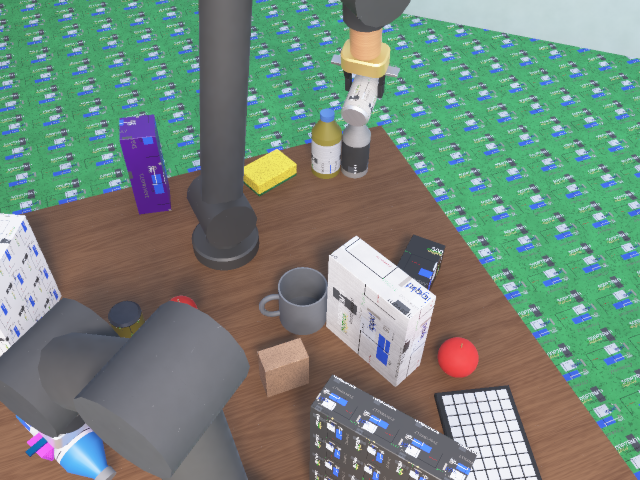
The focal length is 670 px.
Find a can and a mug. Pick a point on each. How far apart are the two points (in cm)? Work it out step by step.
Can: pixel (360, 100), depth ≈ 118.6 cm
Mug: pixel (300, 293), depth ≈ 126.1 cm
Difference in the image plane ≈ 36.6 cm
Depth difference = 126.1 - 118.6 = 7.5 cm
Distance = √(difference in the image plane² + depth difference²) = √(36.6² + 7.5²) = 37.4 cm
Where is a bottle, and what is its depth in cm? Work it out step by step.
Location: (326, 146)
Edge pixels: (311, 144), (340, 144)
Span in the image = 340 - 311 = 29 px
True span ≈ 6.2 cm
Depth = focal length · true span / span in the image = 670 · 6.2 / 29 = 143.2 cm
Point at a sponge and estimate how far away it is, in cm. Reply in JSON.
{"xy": [269, 172], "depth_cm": 145.3}
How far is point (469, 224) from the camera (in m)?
2.596
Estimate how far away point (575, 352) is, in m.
2.214
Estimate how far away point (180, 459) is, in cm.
57.2
